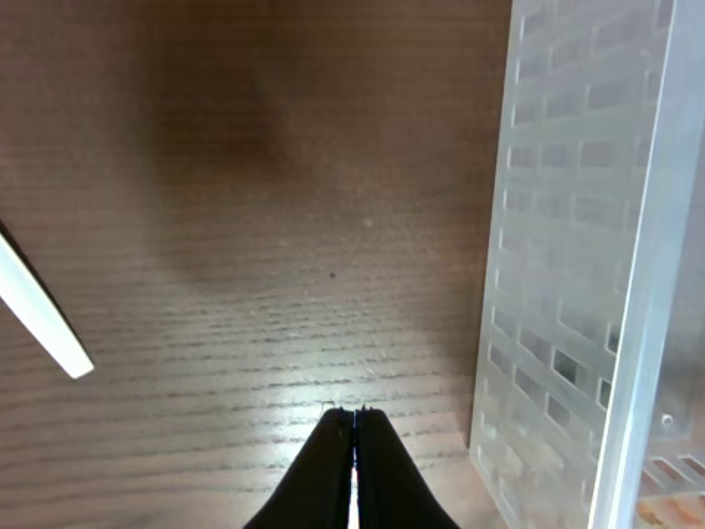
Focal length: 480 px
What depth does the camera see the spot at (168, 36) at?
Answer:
The depth is 5.7 inches.
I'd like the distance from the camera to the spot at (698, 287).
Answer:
Close to 7.6 inches.
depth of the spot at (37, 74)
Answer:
Maybe 5.5 inches.
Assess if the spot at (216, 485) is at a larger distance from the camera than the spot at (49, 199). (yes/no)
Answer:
Yes.
